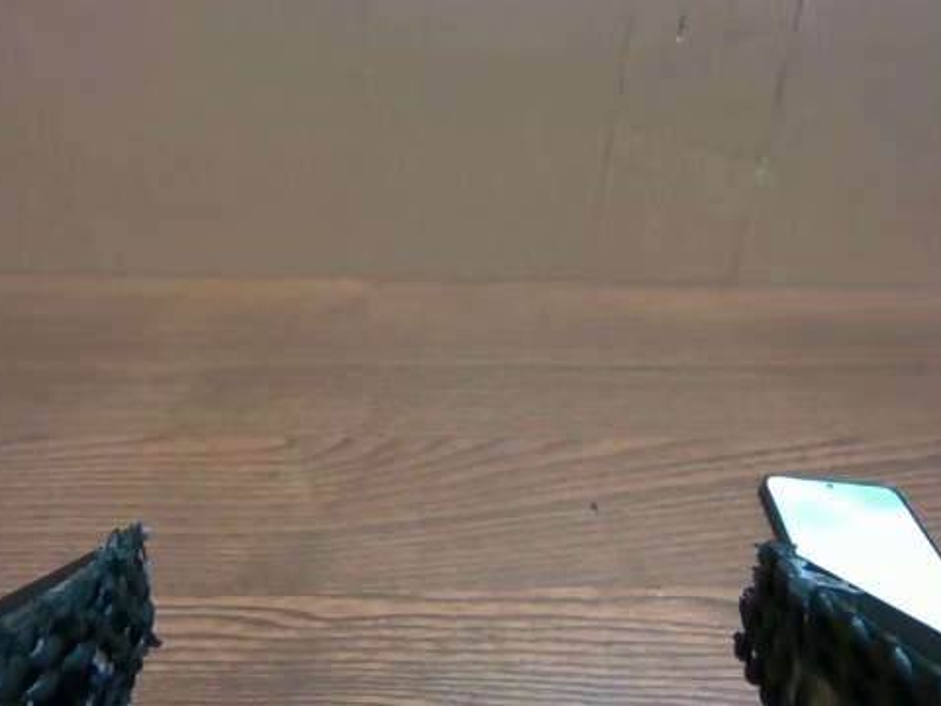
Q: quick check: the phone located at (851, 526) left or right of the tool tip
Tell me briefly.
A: Right.
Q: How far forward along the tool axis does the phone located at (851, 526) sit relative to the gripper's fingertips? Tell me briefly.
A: Something like 18.8cm.
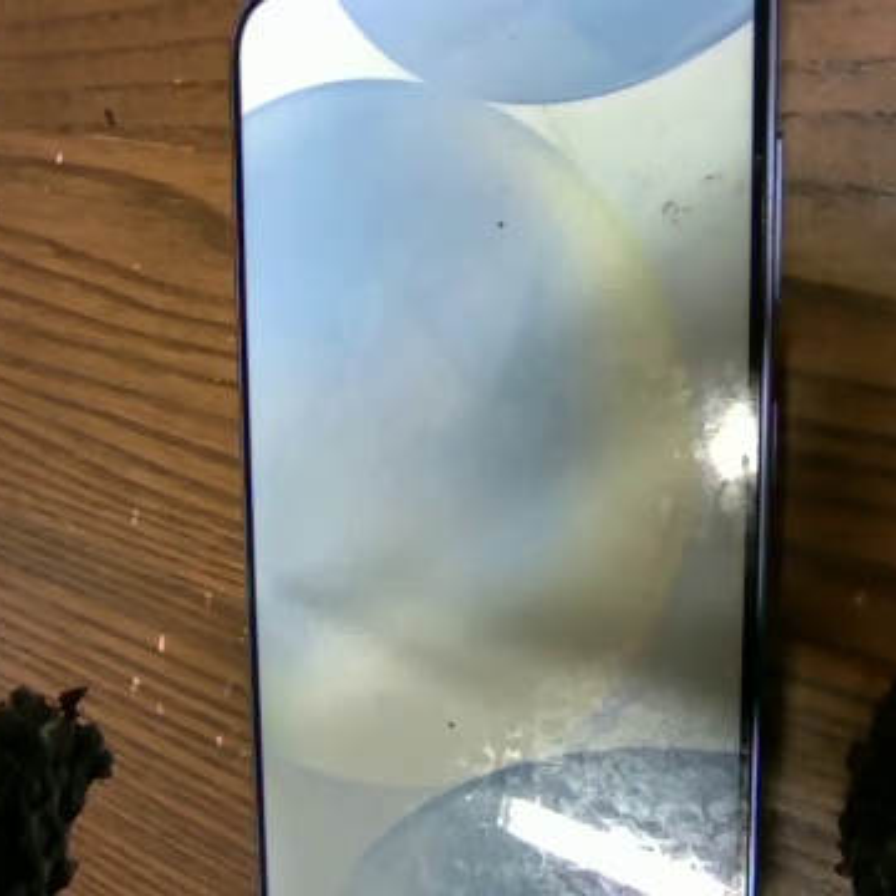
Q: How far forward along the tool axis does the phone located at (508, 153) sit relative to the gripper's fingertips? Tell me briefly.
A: Something like 4.2cm.
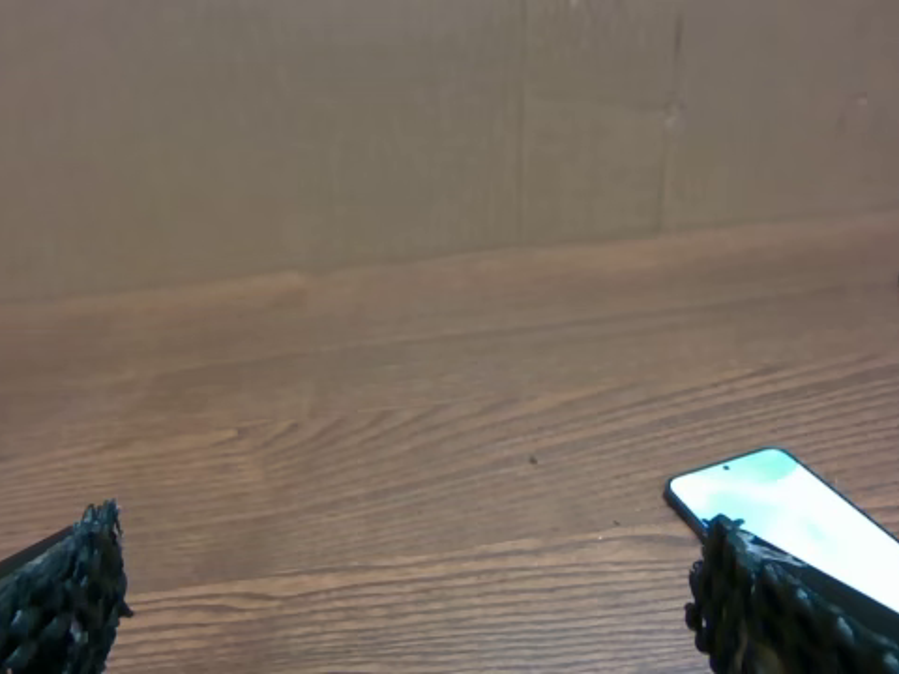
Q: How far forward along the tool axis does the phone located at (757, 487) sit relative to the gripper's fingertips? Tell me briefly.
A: Something like 17.3cm.
